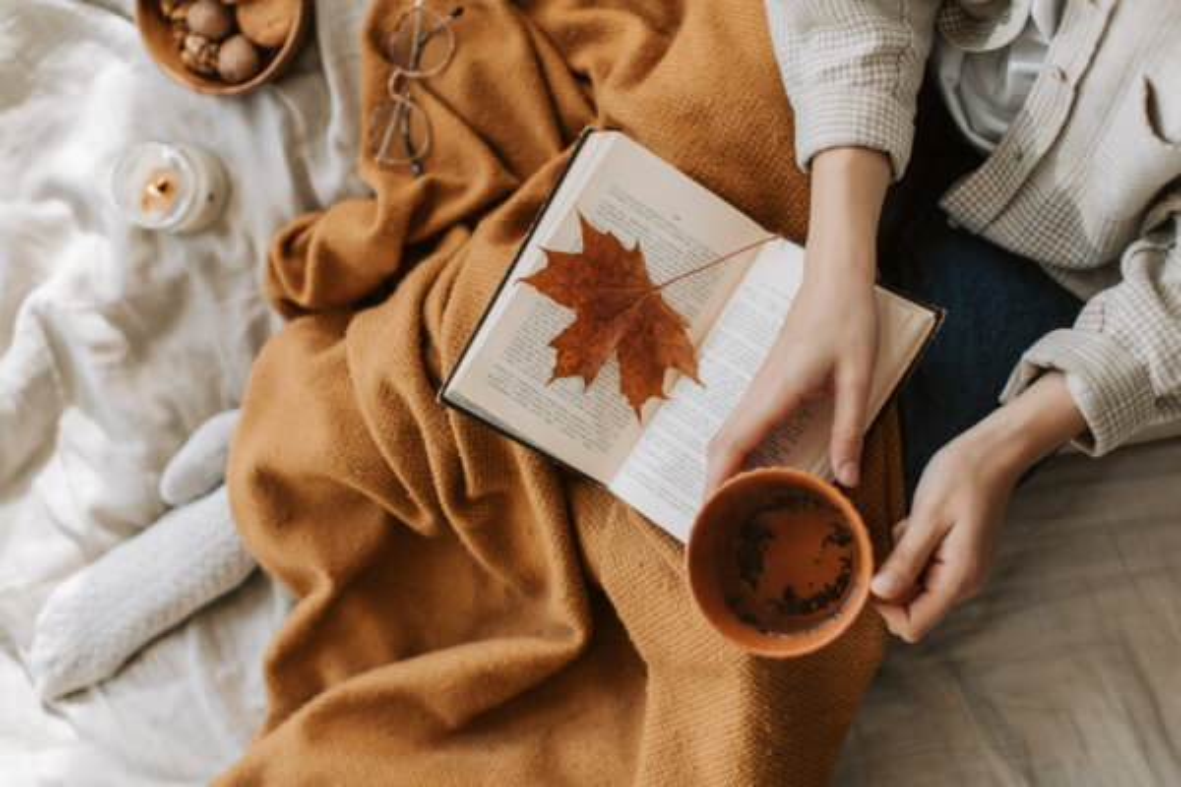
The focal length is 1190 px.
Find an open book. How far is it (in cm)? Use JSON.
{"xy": [715, 333], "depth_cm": 67.1}
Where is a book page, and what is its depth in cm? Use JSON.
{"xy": [538, 321], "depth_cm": 66.5}
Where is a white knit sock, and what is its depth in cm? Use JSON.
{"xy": [136, 595], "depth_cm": 80.2}
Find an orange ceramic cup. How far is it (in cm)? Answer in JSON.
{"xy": [780, 561], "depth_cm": 58.3}
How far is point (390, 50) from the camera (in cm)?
80.8
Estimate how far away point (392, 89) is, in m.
0.805
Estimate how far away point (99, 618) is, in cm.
80.6
